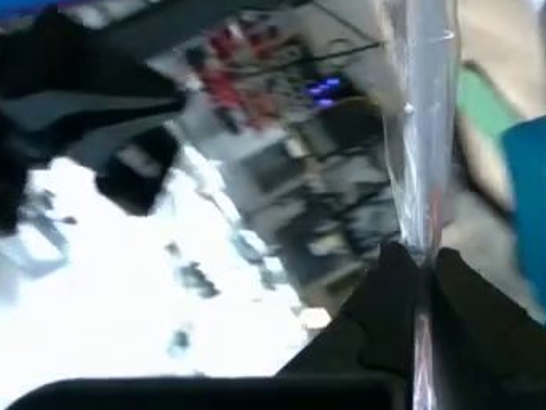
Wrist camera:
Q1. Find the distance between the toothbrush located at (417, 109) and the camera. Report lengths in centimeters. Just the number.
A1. 11.0

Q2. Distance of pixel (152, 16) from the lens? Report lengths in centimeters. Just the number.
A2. 56.7

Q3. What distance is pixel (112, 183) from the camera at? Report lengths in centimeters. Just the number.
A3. 33.3

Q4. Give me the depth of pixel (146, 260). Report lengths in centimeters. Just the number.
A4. 441.2

